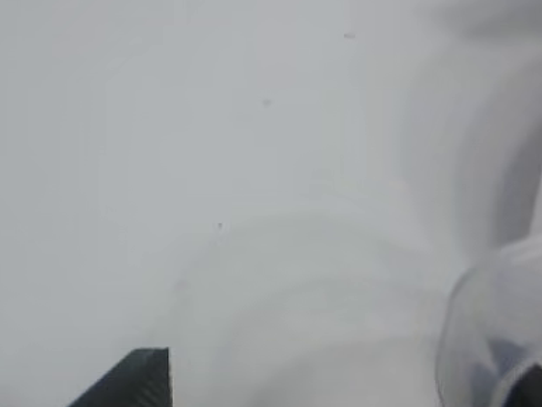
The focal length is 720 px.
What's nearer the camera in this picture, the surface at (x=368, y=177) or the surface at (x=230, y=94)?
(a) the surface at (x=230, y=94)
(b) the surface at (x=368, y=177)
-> b
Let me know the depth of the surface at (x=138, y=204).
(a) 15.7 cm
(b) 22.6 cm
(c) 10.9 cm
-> b
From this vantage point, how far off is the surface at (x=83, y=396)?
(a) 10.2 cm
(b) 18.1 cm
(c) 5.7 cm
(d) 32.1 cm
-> a
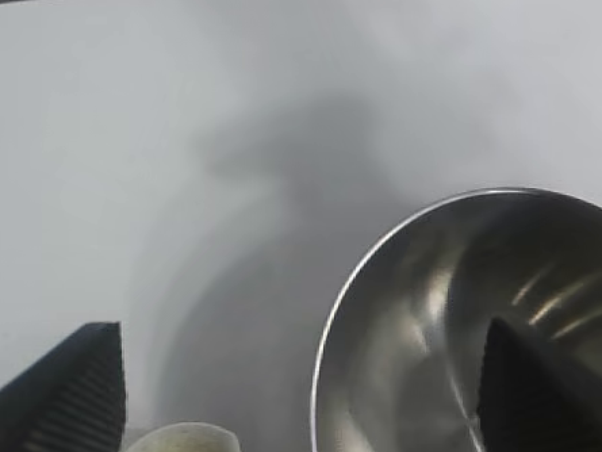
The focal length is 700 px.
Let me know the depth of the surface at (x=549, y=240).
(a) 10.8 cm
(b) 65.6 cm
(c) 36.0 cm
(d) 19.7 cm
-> c
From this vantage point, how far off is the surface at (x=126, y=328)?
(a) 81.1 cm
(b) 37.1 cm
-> b
